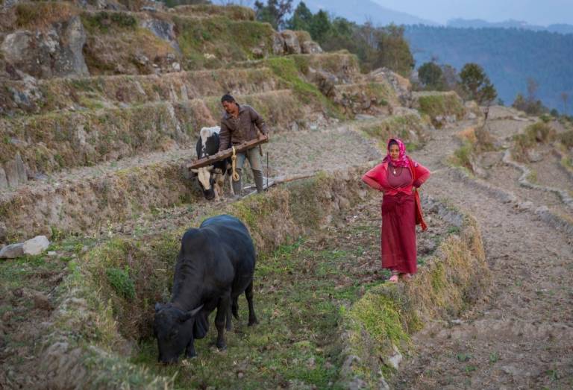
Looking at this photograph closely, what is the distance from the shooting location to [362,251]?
11.3 meters

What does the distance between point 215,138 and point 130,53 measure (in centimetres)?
1245

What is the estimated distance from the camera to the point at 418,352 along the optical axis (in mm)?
8523

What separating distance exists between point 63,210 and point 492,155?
28300 mm

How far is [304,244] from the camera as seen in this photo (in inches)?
482

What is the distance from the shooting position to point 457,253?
36.9 feet

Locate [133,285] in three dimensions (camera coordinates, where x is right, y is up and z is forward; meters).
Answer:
(-2.10, -1.24, 7.71)

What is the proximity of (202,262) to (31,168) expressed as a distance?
7.53 meters

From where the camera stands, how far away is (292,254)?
11.5 m

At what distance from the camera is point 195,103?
1894 cm

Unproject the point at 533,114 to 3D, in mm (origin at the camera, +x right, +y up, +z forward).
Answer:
(31190, 10192, 71250)

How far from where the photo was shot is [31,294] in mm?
6984

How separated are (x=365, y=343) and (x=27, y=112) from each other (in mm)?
11504

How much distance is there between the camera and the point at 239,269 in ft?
25.5

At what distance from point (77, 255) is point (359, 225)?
7148mm

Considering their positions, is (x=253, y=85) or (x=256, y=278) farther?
(x=253, y=85)

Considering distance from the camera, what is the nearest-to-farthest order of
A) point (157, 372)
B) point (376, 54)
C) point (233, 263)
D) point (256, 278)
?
point (157, 372)
point (233, 263)
point (256, 278)
point (376, 54)

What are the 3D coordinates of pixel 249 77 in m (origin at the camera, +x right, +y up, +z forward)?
(-1.74, 5.55, 26.52)

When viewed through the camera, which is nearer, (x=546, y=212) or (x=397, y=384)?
(x=397, y=384)

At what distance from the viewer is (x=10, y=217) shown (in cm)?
960

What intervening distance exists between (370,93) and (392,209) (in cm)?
2486

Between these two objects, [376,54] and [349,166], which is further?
[376,54]

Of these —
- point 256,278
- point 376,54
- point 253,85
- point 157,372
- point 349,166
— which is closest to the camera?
point 157,372
